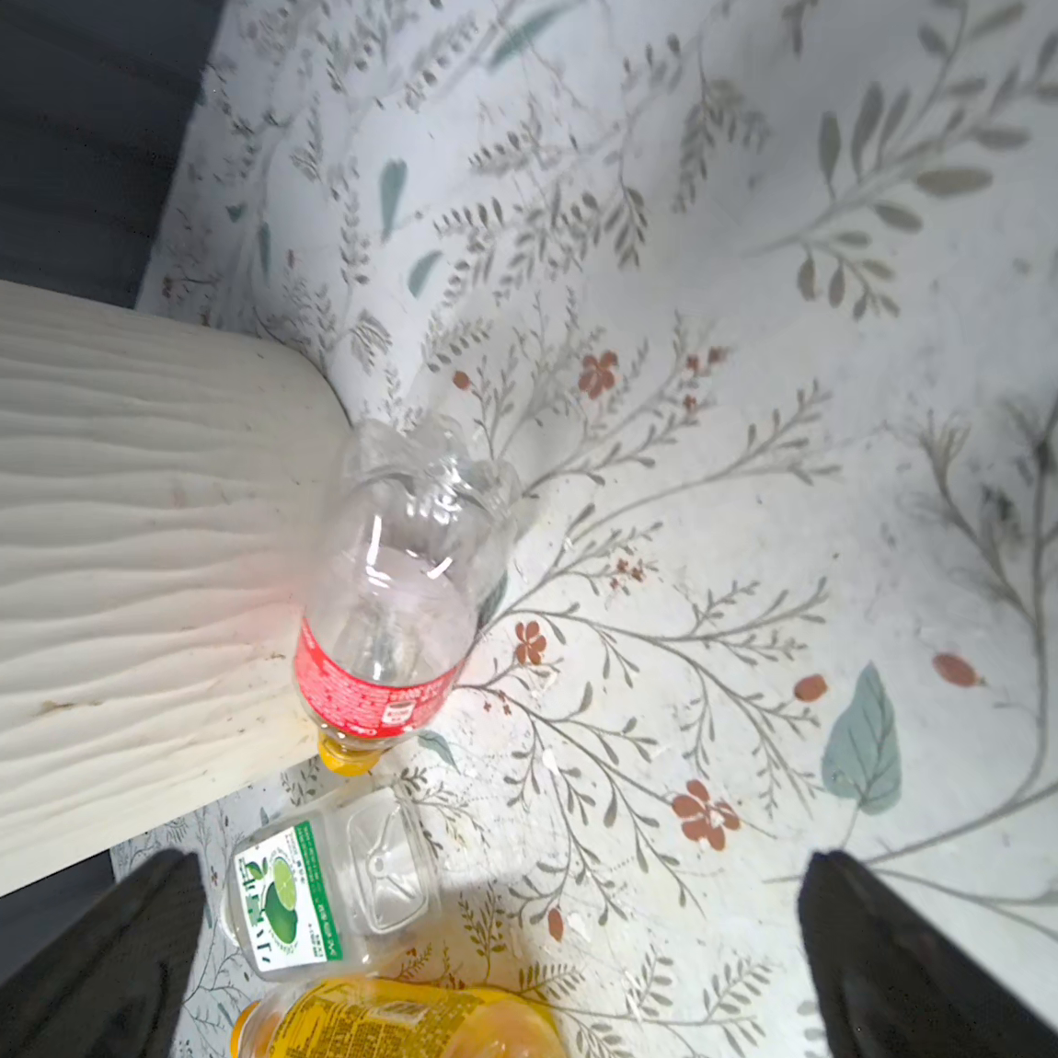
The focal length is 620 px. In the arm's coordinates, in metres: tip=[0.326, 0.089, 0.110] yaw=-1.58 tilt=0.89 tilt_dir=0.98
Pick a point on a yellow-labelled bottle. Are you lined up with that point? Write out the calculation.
Yellow-labelled bottle: pixel (341, 1037)
Where the gripper would land if lowered straight down: (763, 725)
Offset right in the image ≈ -0.141 m
Offset up in the image ≈ -0.134 m
Image right, in the arm's axes = (cos(yaw), sin(yaw)) = (cos(-1.58), sin(-1.58)) = (-0.009, -1.000)
Image up, in the arm's axes = (-sin(yaw), cos(yaw)) = (1.000, -0.009)
Move = offset right × image right + offset up × image up = -0.141 × (-0.009, -1.000) + (-0.134) × (1.000, -0.009) = (-0.133, 0.142) m
New position = tip + move = (0.326, 0.089) + (-0.133, 0.142) = (0.193, 0.231) m
Length of the move = √((-0.133)² + 0.142²) = 0.195 m
Lined up (within 0.02 m)? 0.195 ≥ 0.02, so no
